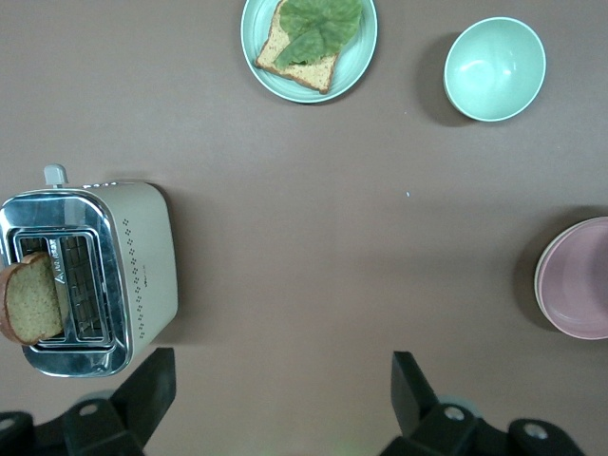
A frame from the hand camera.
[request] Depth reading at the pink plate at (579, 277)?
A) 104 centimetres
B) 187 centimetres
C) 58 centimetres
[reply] C)
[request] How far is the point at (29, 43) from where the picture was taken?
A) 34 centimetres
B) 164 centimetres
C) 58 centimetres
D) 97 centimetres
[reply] C)
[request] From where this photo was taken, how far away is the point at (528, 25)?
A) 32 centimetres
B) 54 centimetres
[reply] B)
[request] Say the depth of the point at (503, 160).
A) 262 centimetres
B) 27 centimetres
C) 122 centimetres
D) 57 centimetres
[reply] D)
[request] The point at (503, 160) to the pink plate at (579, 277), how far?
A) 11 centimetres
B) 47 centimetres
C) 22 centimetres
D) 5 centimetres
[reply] C)
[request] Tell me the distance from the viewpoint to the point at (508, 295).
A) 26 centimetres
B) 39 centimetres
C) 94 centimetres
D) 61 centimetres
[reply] D)
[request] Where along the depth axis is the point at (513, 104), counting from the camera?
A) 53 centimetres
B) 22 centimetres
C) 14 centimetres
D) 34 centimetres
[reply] A)
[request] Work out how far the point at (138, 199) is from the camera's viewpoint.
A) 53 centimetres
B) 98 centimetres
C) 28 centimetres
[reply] A)
